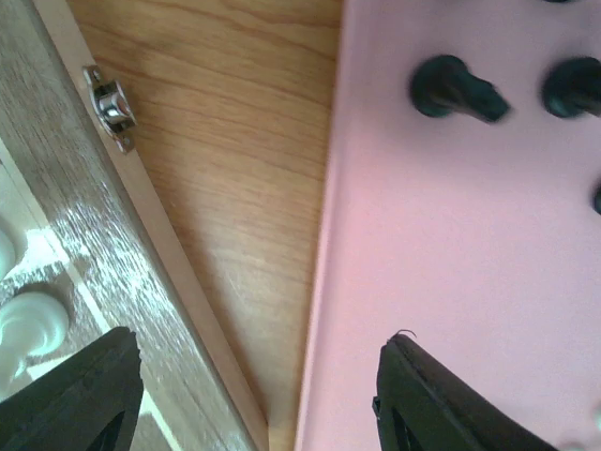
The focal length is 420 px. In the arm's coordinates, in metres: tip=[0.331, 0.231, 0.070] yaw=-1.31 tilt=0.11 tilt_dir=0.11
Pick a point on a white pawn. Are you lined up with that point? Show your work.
White pawn: at (33, 322)
Going straight down, the gripper lands at: (262, 251)
Offset right in the image ≈ -0.063 m
Offset up in the image ≈ -0.005 m
Image right, in the arm's axes = (cos(yaw), sin(yaw)) = (cos(-1.31), sin(-1.31)) = (0.258, -0.966)
Image up, in the arm's axes = (-sin(yaw), cos(yaw)) = (0.966, 0.258)
Move = offset right × image right + offset up × image up = -0.063 × (0.258, -0.966) + (-0.005) × (0.966, 0.258) = (-0.021, 0.060) m
New position = tip + move = (0.331, 0.231) + (-0.021, 0.060) = (0.310, 0.291) m
Distance to move = √((-0.021)² + 0.060²) = 0.064 m
Lined up (within 0.02 m)? 0.064 ≥ 0.02, so no
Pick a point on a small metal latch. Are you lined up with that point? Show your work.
Small metal latch: at (109, 101)
Going straight down, the gripper lands at: (262, 251)
Offset right in the image ≈ -0.042 m
Offset up in the image ≈ 0.053 m
Image right, in the arm's axes = (cos(yaw), sin(yaw)) = (cos(-1.31), sin(-1.31)) = (0.258, -0.966)
Image up, in the arm's axes = (-sin(yaw), cos(yaw)) = (0.966, 0.258)
Move = offset right × image right + offset up × image up = -0.042 × (0.258, -0.966) + 0.053 × (0.966, 0.258) = (0.040, 0.054) m
New position = tip + move = (0.331, 0.231) + (0.040, 0.054) = (0.371, 0.285) m
Distance to move = √(0.040² + 0.054²) = 0.067 m
Lined up (within 0.02 m)? 0.067 ≥ 0.02, so no
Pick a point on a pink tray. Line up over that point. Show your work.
Pink tray: at (462, 234)
Going straight down, the gripper lands at: (262, 251)
Offset right in the image ≈ 0.068 m
Offset up in the image ≈ 0.008 m
Image right, in the arm's axes = (cos(yaw), sin(yaw)) = (cos(-1.31), sin(-1.31)) = (0.258, -0.966)
Image up, in the arm's axes = (-sin(yaw), cos(yaw)) = (0.966, 0.258)
Move = offset right × image right + offset up × image up = 0.068 × (0.258, -0.966) + 0.008 × (0.966, 0.258) = (0.025, -0.064) m
New position = tip + move = (0.331, 0.231) + (0.025, -0.064) = (0.356, 0.167) m
Distance to move = √(0.025² + (-0.064)²) = 0.069 m
Lined up to begin with (within 0.02 m)? 0.069 ≥ 0.02, so no
